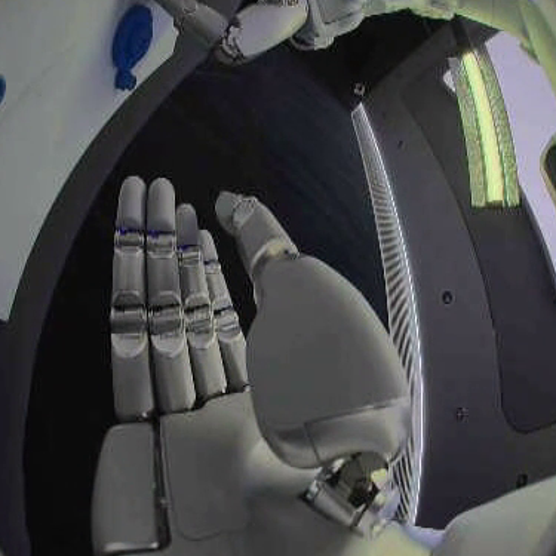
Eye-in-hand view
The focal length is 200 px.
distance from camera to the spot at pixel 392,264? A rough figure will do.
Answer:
Roughly 157 cm from the viewpoint.
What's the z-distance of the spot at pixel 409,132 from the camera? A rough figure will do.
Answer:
I'd estimate 158 cm.
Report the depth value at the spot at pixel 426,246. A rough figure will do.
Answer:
Somewhere near 137 cm.
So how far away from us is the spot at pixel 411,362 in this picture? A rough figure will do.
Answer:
Approximately 126 cm.
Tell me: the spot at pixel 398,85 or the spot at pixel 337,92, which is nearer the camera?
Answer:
I'd say the spot at pixel 398,85.
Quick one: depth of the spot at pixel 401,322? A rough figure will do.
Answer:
The spot at pixel 401,322 sits about 136 cm away.
